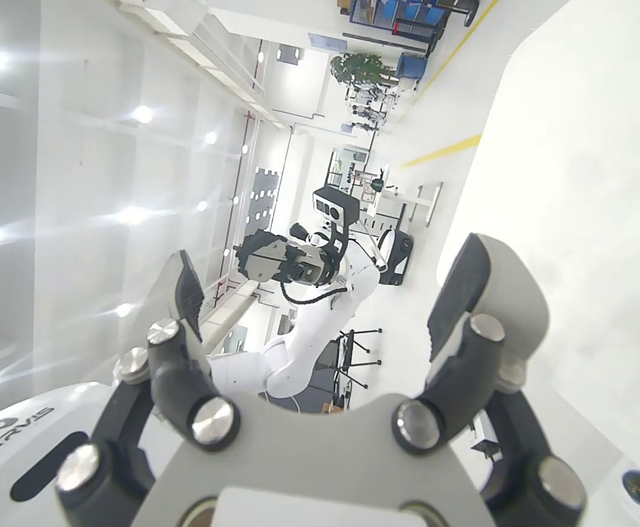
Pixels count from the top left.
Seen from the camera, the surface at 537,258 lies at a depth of 40 centimetres.
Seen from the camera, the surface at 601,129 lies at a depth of 33 centimetres.
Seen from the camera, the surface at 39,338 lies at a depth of 403 centimetres.
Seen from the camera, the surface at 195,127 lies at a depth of 579 centimetres.
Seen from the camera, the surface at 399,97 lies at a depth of 560 centimetres.
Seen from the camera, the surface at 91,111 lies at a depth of 384 centimetres.
